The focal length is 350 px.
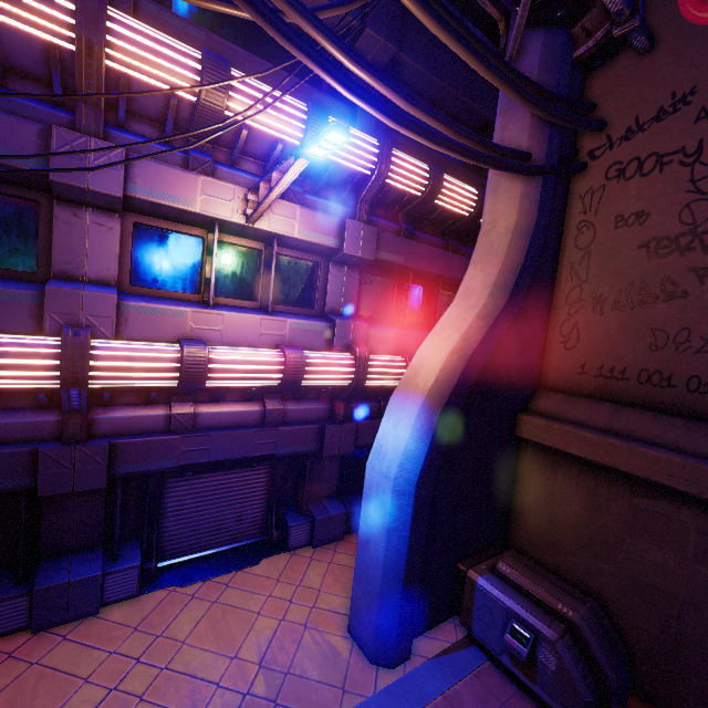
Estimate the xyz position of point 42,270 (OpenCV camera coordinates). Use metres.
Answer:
(-4.93, -1.32, 5.61)

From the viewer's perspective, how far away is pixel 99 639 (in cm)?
560

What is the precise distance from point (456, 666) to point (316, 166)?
9.53 metres

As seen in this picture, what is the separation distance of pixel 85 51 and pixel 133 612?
8.73 m

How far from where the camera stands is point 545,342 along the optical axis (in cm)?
750

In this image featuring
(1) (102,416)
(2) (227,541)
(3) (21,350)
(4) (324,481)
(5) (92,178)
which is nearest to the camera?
(3) (21,350)

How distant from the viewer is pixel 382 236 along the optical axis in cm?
859

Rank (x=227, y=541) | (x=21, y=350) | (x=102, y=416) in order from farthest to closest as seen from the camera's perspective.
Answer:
(x=227, y=541) → (x=102, y=416) → (x=21, y=350)

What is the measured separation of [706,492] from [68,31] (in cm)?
1069

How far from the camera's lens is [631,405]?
20.6ft

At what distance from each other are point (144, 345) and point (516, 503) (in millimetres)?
7750

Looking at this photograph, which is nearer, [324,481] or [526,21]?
[526,21]

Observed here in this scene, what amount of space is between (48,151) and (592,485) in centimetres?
1019

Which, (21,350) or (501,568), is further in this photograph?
(501,568)

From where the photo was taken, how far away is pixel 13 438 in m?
5.48

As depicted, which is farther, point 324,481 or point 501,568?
point 324,481

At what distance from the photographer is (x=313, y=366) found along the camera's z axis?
7348mm

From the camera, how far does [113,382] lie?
216 inches

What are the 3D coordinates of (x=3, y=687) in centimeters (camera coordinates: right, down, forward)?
(-473, 451, 479)

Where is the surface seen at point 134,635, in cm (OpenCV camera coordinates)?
(-356, 456, 574)

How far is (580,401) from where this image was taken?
22.5ft

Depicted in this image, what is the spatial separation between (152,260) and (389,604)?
721 centimetres

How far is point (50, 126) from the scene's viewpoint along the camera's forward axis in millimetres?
5273
